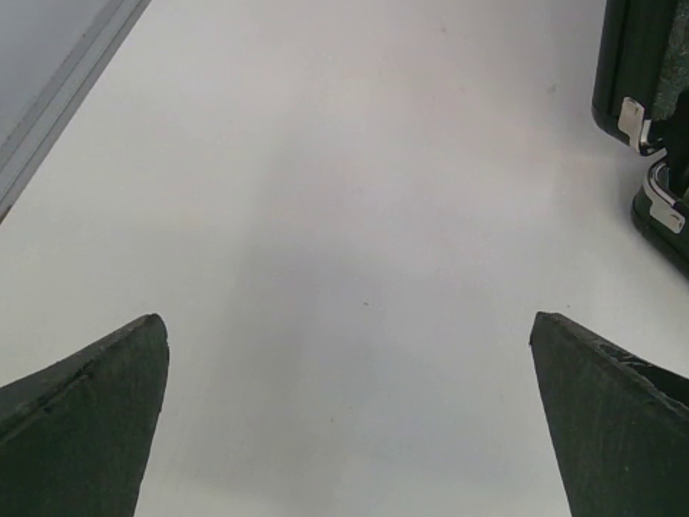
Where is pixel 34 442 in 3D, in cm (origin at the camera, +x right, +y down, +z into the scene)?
(-4.4, 2.6, 8.9)

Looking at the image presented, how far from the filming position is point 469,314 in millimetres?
252

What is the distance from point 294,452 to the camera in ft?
0.743

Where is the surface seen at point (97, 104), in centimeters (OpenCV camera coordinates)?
(-13.0, -8.1, 32.9)

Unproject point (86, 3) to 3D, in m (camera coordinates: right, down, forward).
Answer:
(-0.166, -0.164, 0.401)

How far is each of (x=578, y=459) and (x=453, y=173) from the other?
19.1 cm

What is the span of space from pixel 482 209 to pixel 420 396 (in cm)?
9.3

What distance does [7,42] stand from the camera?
1.134 ft

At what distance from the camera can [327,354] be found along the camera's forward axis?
24.7 centimetres

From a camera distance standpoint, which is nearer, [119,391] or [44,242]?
[119,391]

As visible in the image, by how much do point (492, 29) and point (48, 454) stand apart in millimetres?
324

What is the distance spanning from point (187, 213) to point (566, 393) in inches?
8.15

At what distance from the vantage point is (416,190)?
0.288 meters

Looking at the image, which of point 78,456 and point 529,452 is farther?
point 529,452

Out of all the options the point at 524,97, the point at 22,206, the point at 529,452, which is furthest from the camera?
the point at 524,97

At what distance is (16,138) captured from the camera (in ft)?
1.143

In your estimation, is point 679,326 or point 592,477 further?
point 679,326

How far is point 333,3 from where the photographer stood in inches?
14.40

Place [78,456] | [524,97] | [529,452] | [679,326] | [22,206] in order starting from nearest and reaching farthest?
[78,456]
[529,452]
[679,326]
[22,206]
[524,97]

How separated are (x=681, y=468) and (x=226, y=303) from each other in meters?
0.203

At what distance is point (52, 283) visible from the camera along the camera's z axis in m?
0.271

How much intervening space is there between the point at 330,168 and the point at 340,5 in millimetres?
125

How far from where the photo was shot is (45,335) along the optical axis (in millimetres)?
258
